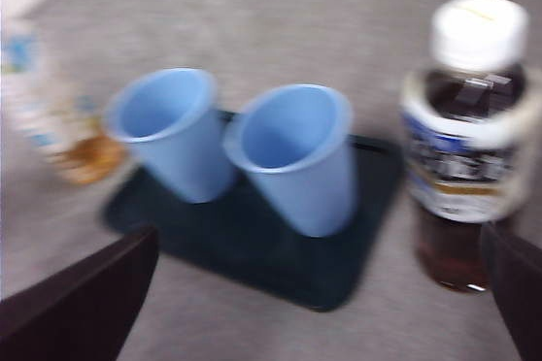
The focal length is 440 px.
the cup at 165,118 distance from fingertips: 311 mm.
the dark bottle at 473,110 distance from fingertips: 105 mm.
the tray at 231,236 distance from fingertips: 275 mm.
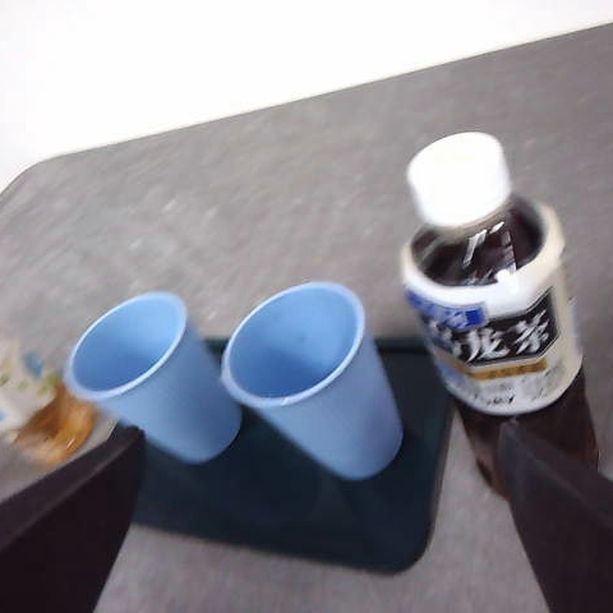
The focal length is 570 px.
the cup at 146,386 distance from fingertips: 243 mm.
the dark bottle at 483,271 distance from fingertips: 103 mm.
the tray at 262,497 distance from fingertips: 274 mm.
